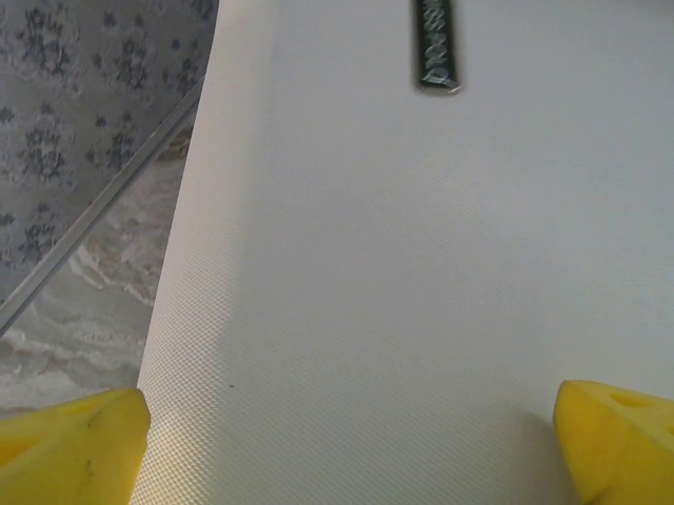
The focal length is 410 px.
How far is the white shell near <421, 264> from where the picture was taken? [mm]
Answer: ~121 mm
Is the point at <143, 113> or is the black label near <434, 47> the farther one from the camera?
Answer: The point at <143, 113>
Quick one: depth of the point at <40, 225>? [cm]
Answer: ~34.5 cm
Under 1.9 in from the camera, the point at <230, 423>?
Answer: Nope
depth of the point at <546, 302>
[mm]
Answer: ~119 mm
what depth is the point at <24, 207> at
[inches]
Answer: ~13.0 in
